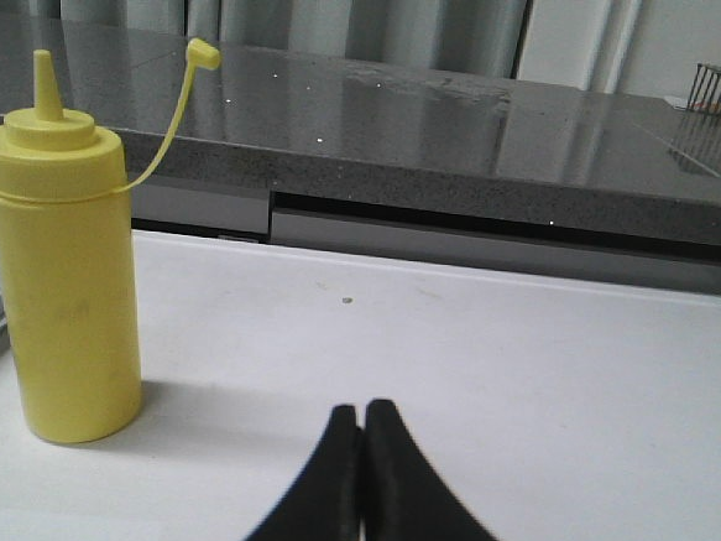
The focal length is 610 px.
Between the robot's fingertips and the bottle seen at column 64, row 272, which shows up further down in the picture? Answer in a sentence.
The robot's fingertips are further down in the picture.

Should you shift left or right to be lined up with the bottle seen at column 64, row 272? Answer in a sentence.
To reach the bottle seen at column 64, row 272, the hand has to go left.

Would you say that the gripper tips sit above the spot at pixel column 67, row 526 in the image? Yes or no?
Yes.

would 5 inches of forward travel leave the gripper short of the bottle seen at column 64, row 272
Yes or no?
yes

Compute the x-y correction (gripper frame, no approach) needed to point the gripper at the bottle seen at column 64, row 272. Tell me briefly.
It's 5.7 inches to the left and 1.0 inches down.

